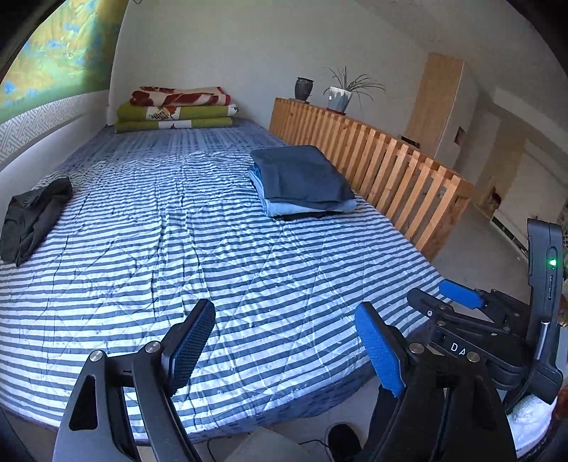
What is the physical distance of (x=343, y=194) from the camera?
636 millimetres

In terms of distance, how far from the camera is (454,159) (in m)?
2.825

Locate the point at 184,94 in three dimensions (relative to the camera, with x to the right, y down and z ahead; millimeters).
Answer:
(-703, -1030, 1193)

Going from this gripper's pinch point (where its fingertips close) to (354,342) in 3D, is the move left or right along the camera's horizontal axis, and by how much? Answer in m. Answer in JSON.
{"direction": "right", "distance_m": 0.131}

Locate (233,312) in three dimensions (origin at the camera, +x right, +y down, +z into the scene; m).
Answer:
(-0.090, 0.129, 0.369)

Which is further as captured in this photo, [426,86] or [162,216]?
[426,86]

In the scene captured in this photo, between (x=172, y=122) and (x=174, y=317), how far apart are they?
4.760 feet

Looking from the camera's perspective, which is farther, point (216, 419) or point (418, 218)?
point (418, 218)

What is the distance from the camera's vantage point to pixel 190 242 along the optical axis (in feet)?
1.577

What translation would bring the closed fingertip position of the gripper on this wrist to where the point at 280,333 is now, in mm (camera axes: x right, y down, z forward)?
(-6, 126, 226)

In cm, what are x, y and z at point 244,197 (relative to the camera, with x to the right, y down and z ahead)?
(-12.3, -13.2, 67.1)

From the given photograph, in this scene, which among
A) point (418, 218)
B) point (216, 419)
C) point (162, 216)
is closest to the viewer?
point (216, 419)

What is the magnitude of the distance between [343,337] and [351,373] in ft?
0.239

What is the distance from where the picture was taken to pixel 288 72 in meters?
1.723

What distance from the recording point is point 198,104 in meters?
1.269

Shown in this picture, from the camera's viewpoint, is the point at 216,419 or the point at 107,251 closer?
the point at 216,419

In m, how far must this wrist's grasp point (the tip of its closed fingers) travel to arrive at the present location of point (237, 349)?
0.244

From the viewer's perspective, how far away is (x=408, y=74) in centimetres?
216.4

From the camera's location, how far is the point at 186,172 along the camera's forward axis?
29.20 inches

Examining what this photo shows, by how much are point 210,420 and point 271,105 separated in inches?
90.82

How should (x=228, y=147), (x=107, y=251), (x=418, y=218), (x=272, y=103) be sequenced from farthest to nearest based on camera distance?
(x=272, y=103), (x=228, y=147), (x=418, y=218), (x=107, y=251)

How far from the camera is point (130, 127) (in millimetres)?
1129

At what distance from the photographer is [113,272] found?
35.8 centimetres

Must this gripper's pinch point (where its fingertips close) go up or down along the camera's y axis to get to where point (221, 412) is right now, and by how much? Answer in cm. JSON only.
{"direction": "down", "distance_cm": 20.1}

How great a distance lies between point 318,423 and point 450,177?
1.011 meters

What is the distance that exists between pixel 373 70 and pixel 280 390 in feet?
10.311

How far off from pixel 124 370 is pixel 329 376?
32.1 centimetres
